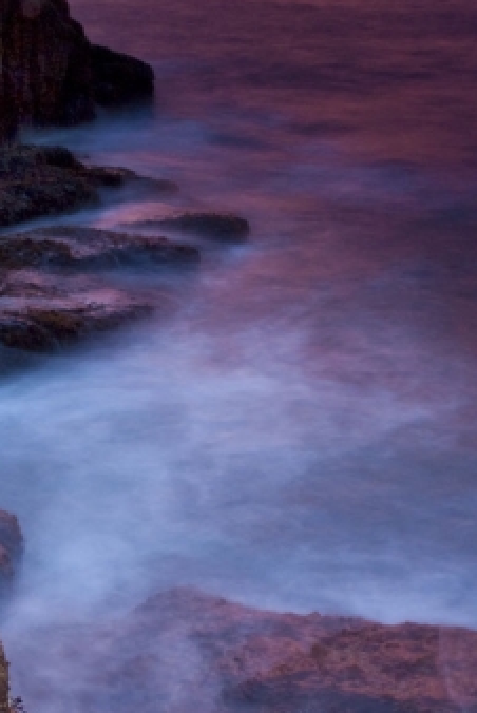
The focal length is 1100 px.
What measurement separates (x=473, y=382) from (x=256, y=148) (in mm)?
9025

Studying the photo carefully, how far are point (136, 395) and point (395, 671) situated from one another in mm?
3806

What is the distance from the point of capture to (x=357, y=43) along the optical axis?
1130 inches

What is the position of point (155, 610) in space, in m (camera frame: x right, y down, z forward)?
(-0.38, 1.14, 5.00)

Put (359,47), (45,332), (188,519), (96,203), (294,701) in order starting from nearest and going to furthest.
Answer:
1. (294,701)
2. (188,519)
3. (45,332)
4. (96,203)
5. (359,47)

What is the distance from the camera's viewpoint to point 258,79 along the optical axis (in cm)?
2274

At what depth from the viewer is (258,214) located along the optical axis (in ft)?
42.7

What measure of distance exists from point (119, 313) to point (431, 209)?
6175 millimetres

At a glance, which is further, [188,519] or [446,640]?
[188,519]

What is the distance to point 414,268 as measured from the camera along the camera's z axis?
1132 cm

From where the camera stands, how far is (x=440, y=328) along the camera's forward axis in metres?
9.66

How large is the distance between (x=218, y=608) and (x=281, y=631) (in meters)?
0.38

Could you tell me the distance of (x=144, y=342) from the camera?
8460 mm

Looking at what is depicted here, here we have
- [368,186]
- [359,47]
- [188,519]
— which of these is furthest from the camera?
[359,47]

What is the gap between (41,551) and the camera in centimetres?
587

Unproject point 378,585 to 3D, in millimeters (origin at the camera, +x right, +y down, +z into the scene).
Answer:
(713, 1164, 5687)

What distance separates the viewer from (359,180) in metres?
15.0

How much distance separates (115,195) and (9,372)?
4924 millimetres

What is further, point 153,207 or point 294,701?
point 153,207

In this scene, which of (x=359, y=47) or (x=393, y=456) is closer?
(x=393, y=456)

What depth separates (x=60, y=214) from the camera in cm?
1090

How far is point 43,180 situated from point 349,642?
7685 mm

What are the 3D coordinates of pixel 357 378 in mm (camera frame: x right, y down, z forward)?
(917, 165, 8511)
